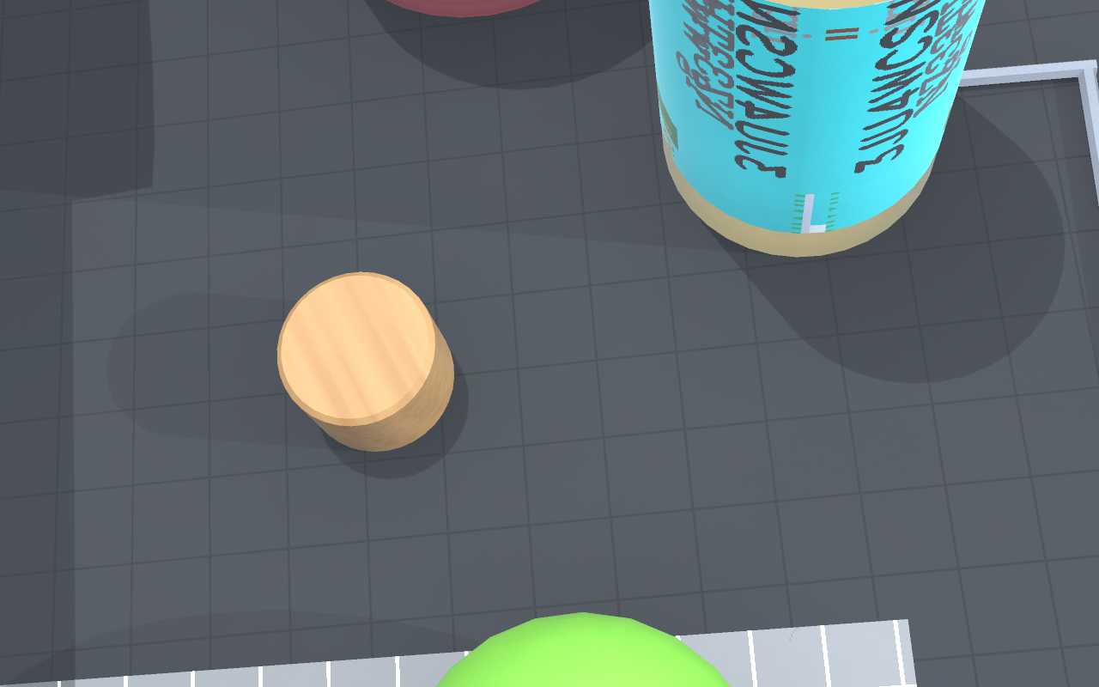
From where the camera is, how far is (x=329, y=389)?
0.321 metres

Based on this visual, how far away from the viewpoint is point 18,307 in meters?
0.365

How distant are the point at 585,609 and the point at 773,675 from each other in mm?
43

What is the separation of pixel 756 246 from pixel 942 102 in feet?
0.207

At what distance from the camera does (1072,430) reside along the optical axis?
1.072 feet

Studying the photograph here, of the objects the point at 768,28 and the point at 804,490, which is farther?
the point at 804,490

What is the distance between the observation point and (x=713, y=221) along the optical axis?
0.346 meters

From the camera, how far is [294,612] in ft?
1.096

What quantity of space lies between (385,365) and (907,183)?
12.0 centimetres

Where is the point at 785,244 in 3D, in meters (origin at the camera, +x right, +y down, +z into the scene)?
(0.054, -0.023, 0.339)

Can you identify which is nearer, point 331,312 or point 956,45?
point 956,45

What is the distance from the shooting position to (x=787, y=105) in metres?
0.273

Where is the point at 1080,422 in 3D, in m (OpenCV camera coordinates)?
(0.117, 0.017, 0.327)

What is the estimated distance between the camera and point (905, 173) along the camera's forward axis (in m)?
0.317

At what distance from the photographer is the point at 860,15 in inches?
9.50

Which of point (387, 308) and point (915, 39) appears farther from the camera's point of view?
point (387, 308)

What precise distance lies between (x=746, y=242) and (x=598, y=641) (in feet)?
0.373
